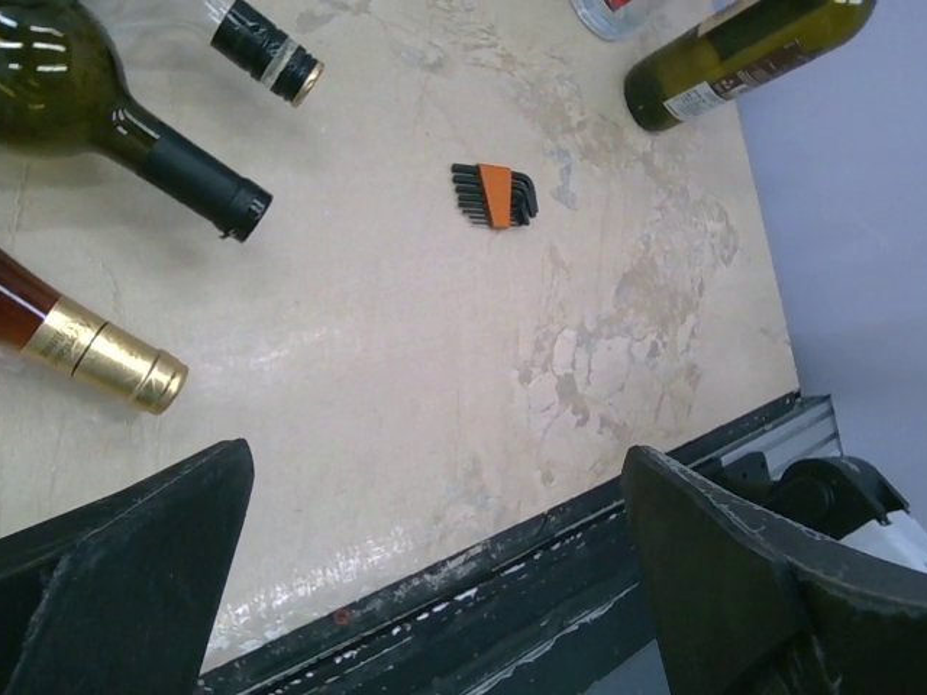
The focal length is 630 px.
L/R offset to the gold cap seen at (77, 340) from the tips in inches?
6.3 inches left
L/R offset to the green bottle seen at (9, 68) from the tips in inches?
6.8 inches left
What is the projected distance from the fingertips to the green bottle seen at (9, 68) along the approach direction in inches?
6.4 inches
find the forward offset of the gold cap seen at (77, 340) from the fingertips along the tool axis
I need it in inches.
3.9 inches
